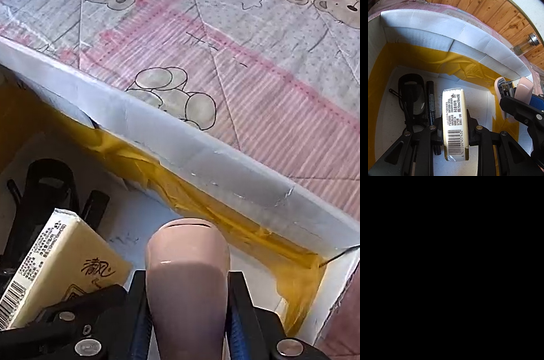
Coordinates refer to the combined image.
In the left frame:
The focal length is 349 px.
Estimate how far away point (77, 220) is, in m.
0.151
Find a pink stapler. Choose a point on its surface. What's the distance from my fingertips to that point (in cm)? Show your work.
Where the fingertips would meet: pixel (189, 287), depth ≈ 12.9 cm
Pink stapler: pixel (188, 306), depth ≈ 9.6 cm
Ahead = object depth - fingertip depth = 9.6 - 12.9 = -3.3 cm
Right of the fingertips ≈ -0.1 cm
Down from the fingertips ≈ -0.4 cm
Total distance = sqrt(ahead^2 + right^2 + down^2) = sqrt((-3.3)^2 + (-0.1)^2 + (-0.4)^2) = 3.3 cm
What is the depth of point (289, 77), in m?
0.271
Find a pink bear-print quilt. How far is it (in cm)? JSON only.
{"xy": [301, 46], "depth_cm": 28.5}
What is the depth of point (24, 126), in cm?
23.4
